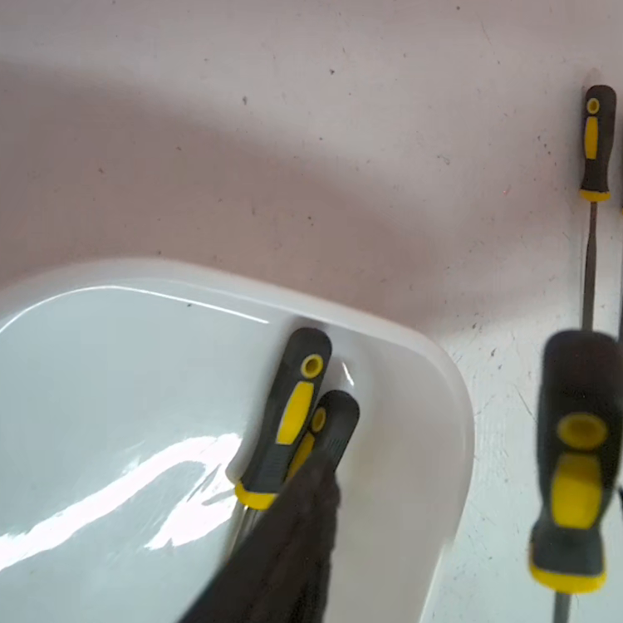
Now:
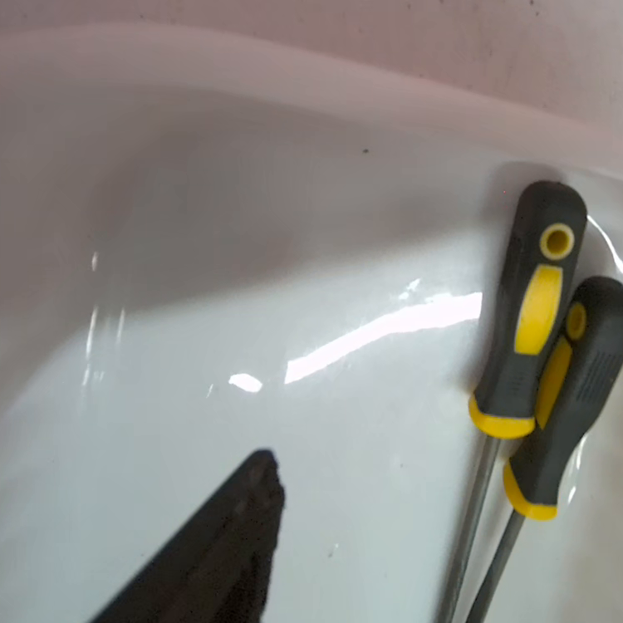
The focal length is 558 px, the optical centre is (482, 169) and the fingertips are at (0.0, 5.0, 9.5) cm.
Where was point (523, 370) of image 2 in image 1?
[279, 457]
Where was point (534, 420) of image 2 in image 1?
[282, 490]
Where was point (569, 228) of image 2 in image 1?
[320, 356]
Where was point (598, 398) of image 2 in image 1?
[329, 468]
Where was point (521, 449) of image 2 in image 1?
[271, 518]
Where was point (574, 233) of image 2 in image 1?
[323, 360]
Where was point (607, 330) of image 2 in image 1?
[338, 423]
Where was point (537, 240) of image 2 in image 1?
[299, 365]
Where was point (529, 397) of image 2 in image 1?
[281, 476]
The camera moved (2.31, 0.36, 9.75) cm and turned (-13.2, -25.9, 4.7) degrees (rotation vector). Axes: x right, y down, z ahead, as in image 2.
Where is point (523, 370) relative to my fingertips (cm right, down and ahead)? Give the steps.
Match in image 1: (279, 457)
Lens distortion: small, but non-square pixels can throw off triangulation
Depth by eye ≈ 13.6 cm
Right of the camera ≈ 1.0 cm
Down from the camera ≈ 4.6 cm
From the fingertips = (right, down, depth) − fingertips = (1.0, 4.6, 13.6) − (0.0, 5.0, 9.5) = (1.0, -0.4, 4.1) cm
Between the fingers? no
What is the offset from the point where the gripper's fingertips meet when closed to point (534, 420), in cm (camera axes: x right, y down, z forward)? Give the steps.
Match in image 1: (282, 490)
Lens distortion: small, but non-square pixels can throw off triangulation
Depth by eye ≈ 14.3 cm
Right of the camera ≈ 1.3 cm
Down from the camera ≈ 6.0 cm
From the fingertips = (right, down, depth) − fingertips = (1.3, 6.0, 14.3) − (0.0, 5.0, 9.5) = (1.3, 1.0, 4.8) cm
Between the fingers? no
